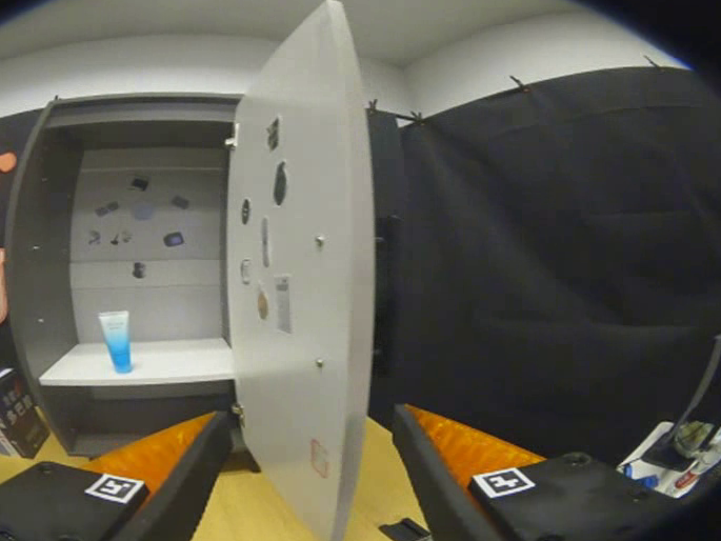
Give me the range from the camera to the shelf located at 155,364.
Around 51.9 centimetres.
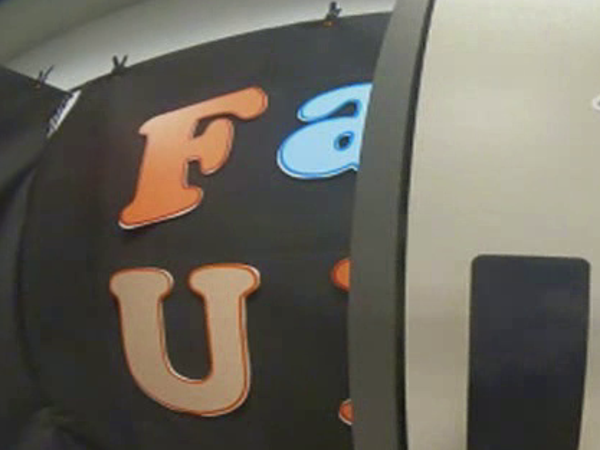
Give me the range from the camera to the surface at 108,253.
Around 87.6 centimetres.
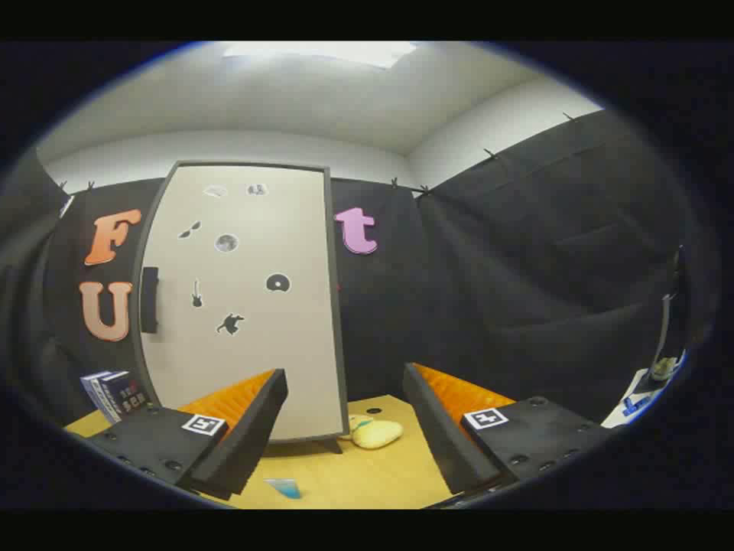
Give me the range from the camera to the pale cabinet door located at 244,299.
Around 40.4 centimetres.
